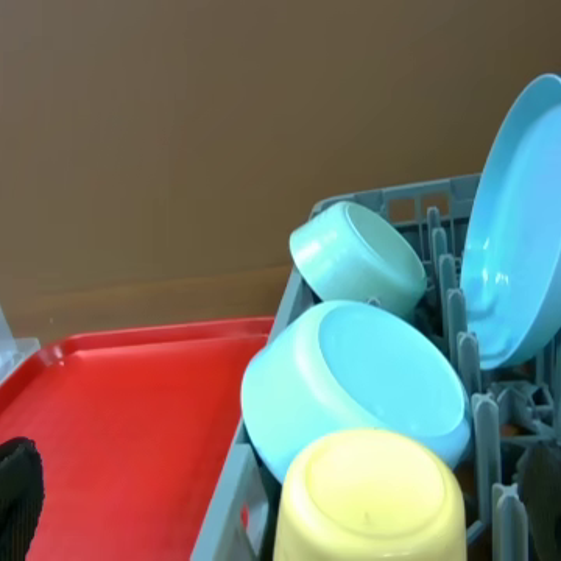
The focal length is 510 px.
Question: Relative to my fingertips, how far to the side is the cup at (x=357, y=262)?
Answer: 5.3 centimetres to the right, roughly.

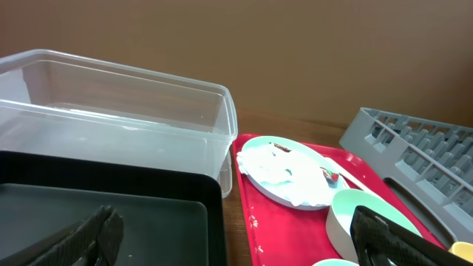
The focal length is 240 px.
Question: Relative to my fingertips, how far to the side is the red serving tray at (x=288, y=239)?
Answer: 6.7 centimetres to the right, roughly.

